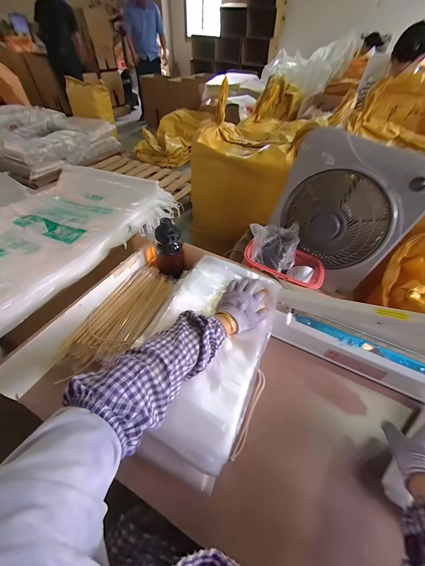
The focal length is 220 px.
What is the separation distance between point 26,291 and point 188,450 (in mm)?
455

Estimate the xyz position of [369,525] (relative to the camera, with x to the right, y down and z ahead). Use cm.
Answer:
(25.5, 39.5, 35.6)

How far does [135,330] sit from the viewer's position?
0.53 metres

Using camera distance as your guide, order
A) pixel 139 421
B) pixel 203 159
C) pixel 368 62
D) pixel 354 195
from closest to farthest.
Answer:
pixel 139 421 < pixel 354 195 < pixel 203 159 < pixel 368 62

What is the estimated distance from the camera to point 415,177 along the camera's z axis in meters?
0.47

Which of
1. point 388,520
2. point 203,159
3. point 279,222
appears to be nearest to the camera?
point 388,520

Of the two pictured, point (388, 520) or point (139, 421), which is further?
point (388, 520)

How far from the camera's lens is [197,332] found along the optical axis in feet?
1.31

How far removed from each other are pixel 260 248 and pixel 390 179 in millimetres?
330

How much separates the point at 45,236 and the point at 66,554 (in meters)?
0.69

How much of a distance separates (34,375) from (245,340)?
455 millimetres

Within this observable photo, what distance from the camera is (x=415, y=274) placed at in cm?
54.7

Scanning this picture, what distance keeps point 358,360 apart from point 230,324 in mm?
326

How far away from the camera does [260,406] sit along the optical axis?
0.51 metres

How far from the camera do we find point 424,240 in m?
0.59

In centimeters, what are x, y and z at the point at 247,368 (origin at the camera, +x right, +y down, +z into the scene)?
(7.0, 17.1, 43.7)

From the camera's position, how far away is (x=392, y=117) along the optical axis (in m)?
0.87

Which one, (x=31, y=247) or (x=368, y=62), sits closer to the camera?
(x=31, y=247)

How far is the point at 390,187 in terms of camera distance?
496 millimetres

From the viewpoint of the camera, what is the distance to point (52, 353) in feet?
1.57

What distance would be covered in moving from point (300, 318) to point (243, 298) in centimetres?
16.6

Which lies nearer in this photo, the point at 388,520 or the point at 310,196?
the point at 388,520

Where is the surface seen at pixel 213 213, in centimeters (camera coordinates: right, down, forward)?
(0.4, -32.1, 101.4)
